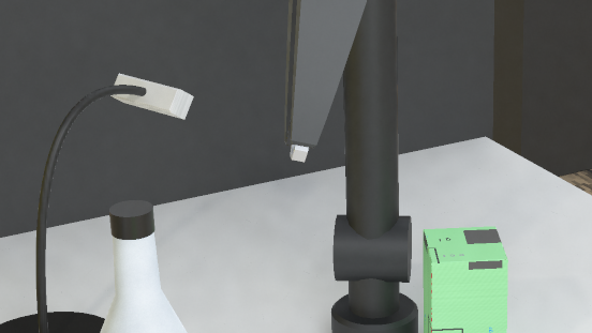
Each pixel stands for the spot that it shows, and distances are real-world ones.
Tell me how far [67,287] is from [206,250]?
0.169 meters

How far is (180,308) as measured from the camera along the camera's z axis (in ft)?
4.859

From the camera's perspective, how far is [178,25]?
1681 mm

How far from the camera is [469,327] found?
4.244 ft

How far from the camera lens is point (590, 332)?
4.574 ft

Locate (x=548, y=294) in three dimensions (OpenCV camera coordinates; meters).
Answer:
(0.268, 0.137, 1.475)

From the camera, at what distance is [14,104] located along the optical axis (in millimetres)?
1626

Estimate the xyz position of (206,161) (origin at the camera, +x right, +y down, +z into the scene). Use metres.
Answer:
(-0.112, -0.007, 1.756)

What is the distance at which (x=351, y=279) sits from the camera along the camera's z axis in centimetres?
135.9

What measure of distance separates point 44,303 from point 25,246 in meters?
0.299

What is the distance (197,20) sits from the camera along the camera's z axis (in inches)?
66.51

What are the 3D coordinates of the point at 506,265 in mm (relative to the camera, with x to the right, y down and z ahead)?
(193, 90, 1271)

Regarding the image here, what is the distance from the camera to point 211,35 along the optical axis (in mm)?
1704

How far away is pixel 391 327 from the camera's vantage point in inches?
53.35
